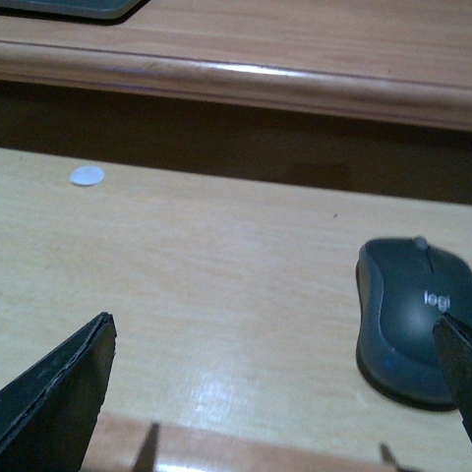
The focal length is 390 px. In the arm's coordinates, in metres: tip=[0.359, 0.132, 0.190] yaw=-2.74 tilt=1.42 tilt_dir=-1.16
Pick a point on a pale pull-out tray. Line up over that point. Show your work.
Pale pull-out tray: pixel (200, 265)
Where the gripper would land: (257, 464)
Offset right in the picture ≈ -0.032 m
Offset up in the picture ≈ 0.109 m
Picture right, in the arm's axes = (cos(yaw), sin(yaw)) = (cos(-2.74), sin(-2.74)) = (-0.920, -0.391)
Picture up, in the arm's axes = (-sin(yaw), cos(yaw)) = (0.391, -0.920)
Move = offset right × picture right + offset up × picture up = -0.032 × (-0.920, -0.391) + 0.109 × (0.391, -0.920) = (0.072, -0.088) m
New position = tip + move = (0.359, 0.132) + (0.072, -0.088) = (0.431, 0.044) m
Distance to move = √(0.072² + (-0.088)²) = 0.114 m
Already lined up (within 0.02 m)? 0.114 ≥ 0.02, so no
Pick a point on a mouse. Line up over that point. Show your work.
Mouse: pixel (416, 313)
Where the gripper would land: (257, 464)
Offset right in the picture ≈ 0.070 m
Offset up in the picture ≈ 0.051 m
Picture right, in the arm's axes = (cos(yaw), sin(yaw)) = (cos(-2.74), sin(-2.74)) = (-0.920, -0.391)
Picture up, in the arm's axes = (-sin(yaw), cos(yaw)) = (0.391, -0.920)
Move = offset right × picture right + offset up × picture up = 0.070 × (-0.920, -0.391) + 0.051 × (0.391, -0.920) = (-0.044, -0.074) m
New position = tip + move = (0.359, 0.132) + (-0.044, -0.074) = (0.315, 0.058) m
Distance to move = √((-0.044)² + (-0.074)²) = 0.086 m
Already lined up (within 0.02 m)? 0.086 ≥ 0.02, so no
